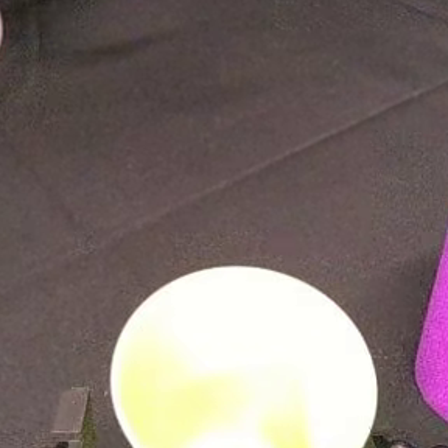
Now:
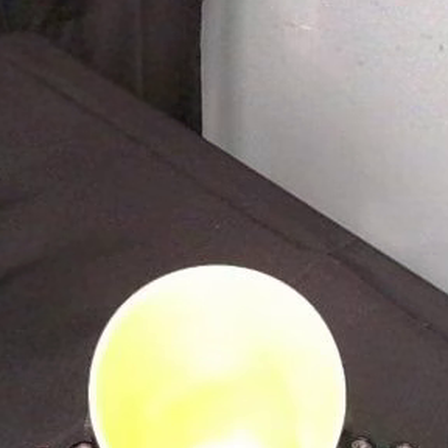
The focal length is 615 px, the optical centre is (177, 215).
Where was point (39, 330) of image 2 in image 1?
[185, 90]
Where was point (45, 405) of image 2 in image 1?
[201, 154]
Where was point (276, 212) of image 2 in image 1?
[443, 5]
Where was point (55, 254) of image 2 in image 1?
[194, 27]
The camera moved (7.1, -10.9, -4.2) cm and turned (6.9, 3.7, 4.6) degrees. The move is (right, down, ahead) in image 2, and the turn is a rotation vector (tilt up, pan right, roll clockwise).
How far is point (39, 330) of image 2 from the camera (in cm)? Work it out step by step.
In image 1: (185, 90)
Lens distortion: small
Without the rotation = (185, 90) rotated by (-6.9, -3.7, -4.6) degrees = (138, 167)
Disparity in y = 167 - 330 = -163 px
Pixels from centre = 167 - 215 = -48 px
Depth = (focal length * move down - pixels from centre * move ahead) / disparity = (615 * (-10.9) - (-48) * (-4.2)) / (-163) = (-6703.5 - 201.6) / (-163) = -6905.1 / (-163) = 42.4 cm
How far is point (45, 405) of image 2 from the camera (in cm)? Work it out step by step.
In image 1: (201, 154)
Lens distortion: small
Without the rotation = (201, 154) rotated by (-6.9, -3.7, -4.6) degrees = (159, 228)
Disparity in y = 228 - 405 = -177 px
Pixels from centre = 228 - 215 = 13 px
Depth = (focal length * move down - pixels from centre * move ahead) / disparity = (615 * (-10.9) - 13 * (-4.2)) / (-177) = (-6703.5 - (-54.6)) / (-177) = -6648.9 / (-177) = 37.6 cm
